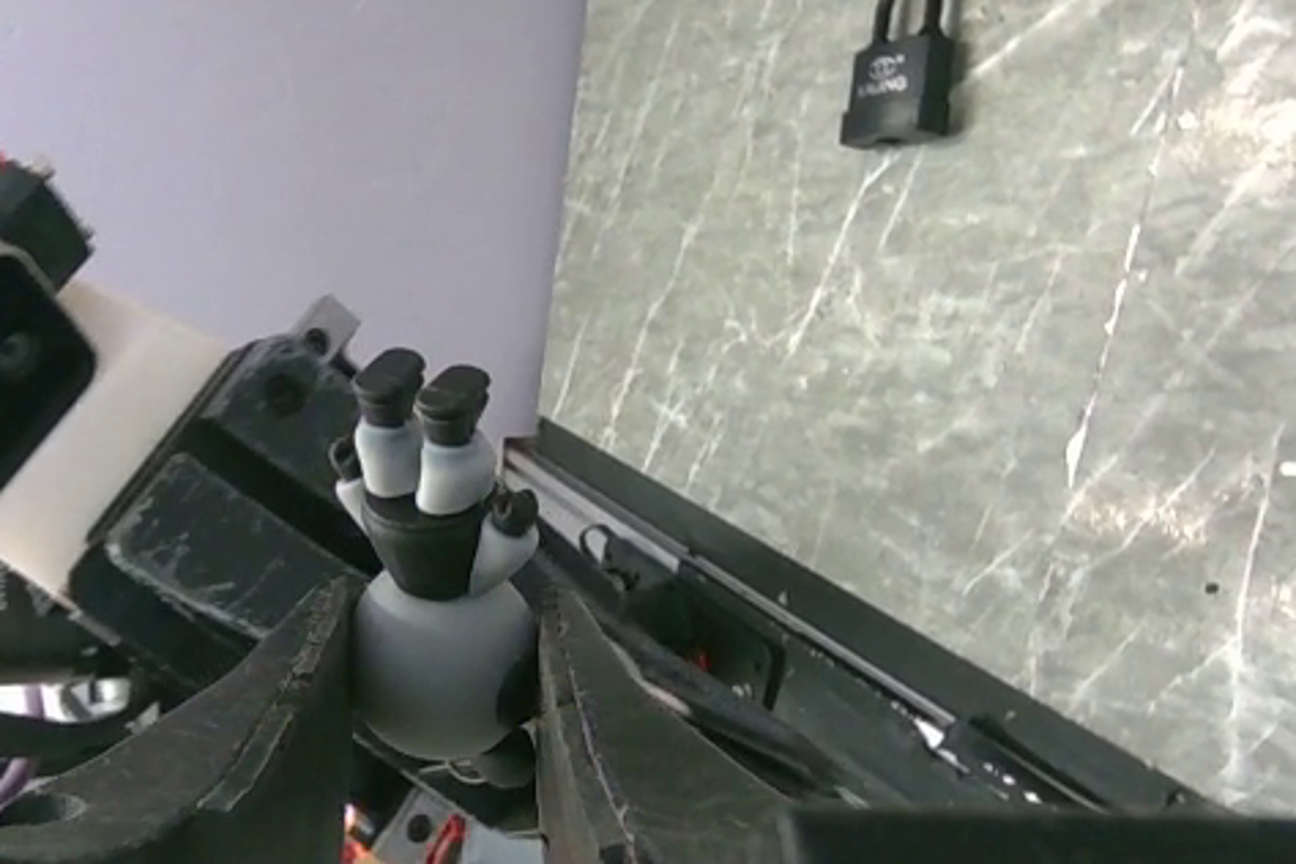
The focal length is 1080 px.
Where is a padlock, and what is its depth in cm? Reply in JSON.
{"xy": [903, 75], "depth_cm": 52.4}
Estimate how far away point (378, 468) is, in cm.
12.6
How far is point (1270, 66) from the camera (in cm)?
39.5
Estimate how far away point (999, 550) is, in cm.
50.8
